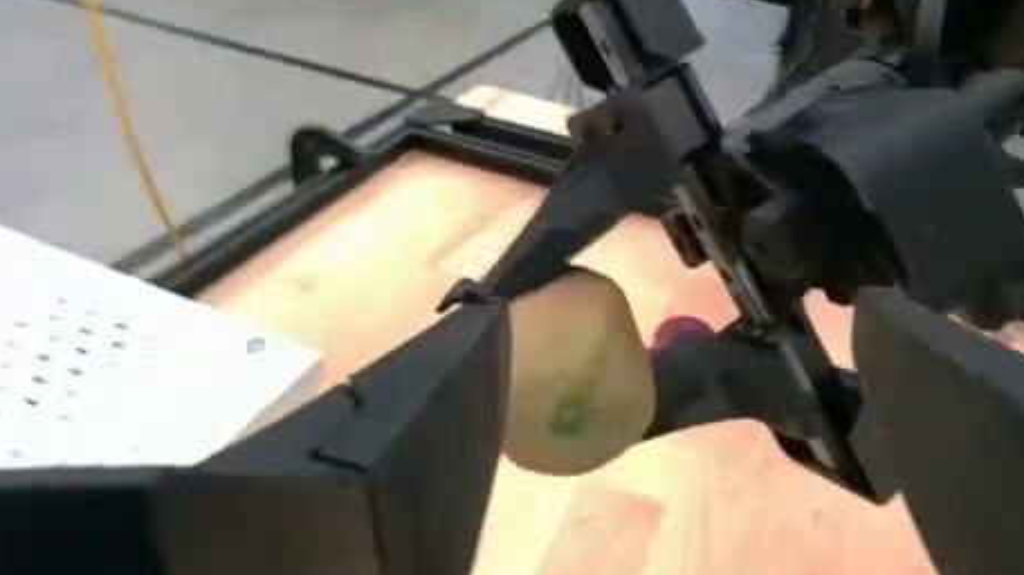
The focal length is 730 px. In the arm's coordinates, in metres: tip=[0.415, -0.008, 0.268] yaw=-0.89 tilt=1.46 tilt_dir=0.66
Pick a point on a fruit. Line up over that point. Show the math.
Fruit: at (571, 364)
Going straight down, the gripper lands: below the image
Gap right in the image ≈ -0.013 m
Gap up in the image ≈ 0.048 m
Image right, in the arm's axes = (cos(yaw), sin(yaw)) = (cos(-0.89), sin(-0.89)) = (0.629, -0.777)
Image up, in the arm's axes = (-sin(yaw), cos(yaw)) = (0.777, 0.629)
Move = gap right × image right + gap up × image up = -0.013 × (0.629, -0.777) + 0.048 × (0.777, 0.629) = (0.029, 0.040) m
New position = tip + move = (0.415, -0.008) + (0.029, 0.040) = (0.444, 0.032) m
Distance to move = √(0.029² + 0.040²) = 0.049 m
Lined up already (within 0.02 m)? 0.049 ≥ 0.02, so no
